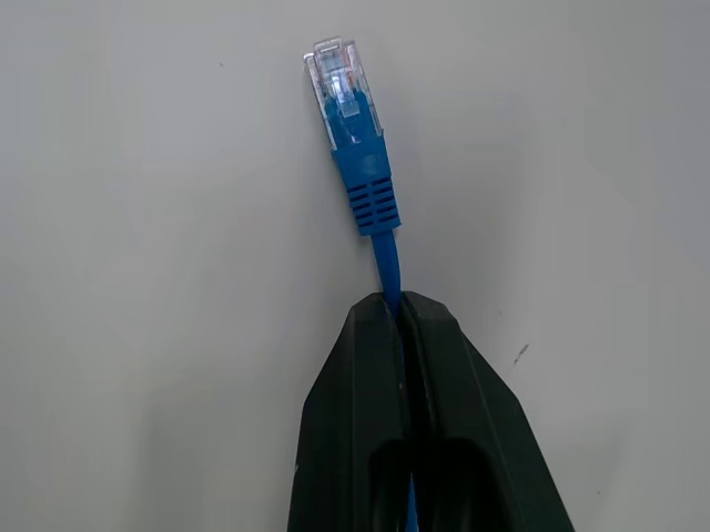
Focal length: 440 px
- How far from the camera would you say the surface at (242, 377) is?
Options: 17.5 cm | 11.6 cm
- 11.6 cm
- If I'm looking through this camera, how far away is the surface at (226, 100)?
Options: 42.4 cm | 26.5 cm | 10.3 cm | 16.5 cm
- 10.3 cm
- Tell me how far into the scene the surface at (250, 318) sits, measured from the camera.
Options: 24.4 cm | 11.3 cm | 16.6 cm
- 11.3 cm
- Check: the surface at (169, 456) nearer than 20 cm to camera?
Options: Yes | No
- Yes
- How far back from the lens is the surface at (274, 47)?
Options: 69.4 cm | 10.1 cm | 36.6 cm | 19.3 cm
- 10.1 cm
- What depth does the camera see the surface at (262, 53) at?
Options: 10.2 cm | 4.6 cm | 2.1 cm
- 10.2 cm
